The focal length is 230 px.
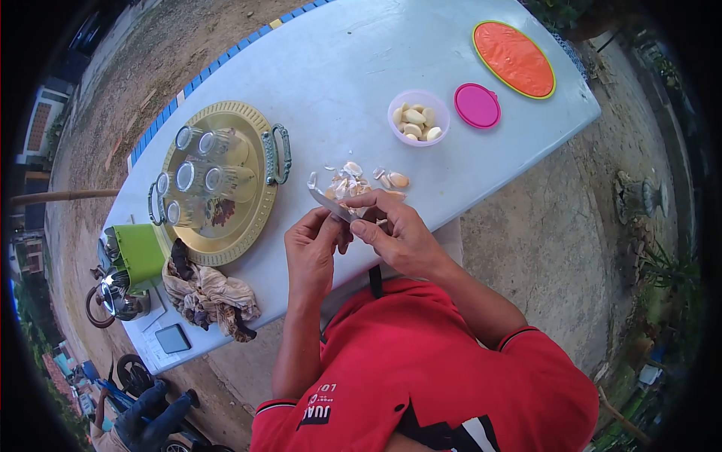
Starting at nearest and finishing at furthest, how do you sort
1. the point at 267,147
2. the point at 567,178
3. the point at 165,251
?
the point at 267,147 → the point at 165,251 → the point at 567,178

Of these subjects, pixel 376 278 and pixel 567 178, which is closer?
pixel 376 278

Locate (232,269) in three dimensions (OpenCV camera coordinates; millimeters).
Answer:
(-264, 72, 404)

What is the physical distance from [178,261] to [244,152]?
263mm

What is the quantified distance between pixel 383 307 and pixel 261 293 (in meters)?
0.236

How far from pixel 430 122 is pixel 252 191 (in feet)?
1.111

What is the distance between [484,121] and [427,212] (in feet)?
0.687

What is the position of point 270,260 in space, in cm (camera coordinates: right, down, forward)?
(-17.4, 5.1, 40.1)

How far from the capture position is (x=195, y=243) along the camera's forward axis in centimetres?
40.7

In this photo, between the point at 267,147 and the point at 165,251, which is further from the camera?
the point at 165,251

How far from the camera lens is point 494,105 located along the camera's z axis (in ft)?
1.135

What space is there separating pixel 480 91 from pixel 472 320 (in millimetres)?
411

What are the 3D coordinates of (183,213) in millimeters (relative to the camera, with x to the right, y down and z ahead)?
(-407, -44, 400)

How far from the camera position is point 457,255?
0.528 metres

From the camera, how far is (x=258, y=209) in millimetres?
365

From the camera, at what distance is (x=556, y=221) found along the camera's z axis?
968 millimetres

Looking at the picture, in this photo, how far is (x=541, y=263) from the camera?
39.00 inches

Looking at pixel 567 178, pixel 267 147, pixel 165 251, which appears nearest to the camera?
pixel 267 147

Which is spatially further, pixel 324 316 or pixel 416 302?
pixel 324 316

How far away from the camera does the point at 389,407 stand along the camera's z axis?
191 mm

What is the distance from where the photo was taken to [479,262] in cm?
102.9

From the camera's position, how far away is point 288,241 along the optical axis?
28.4cm

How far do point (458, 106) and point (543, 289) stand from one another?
3.910 ft
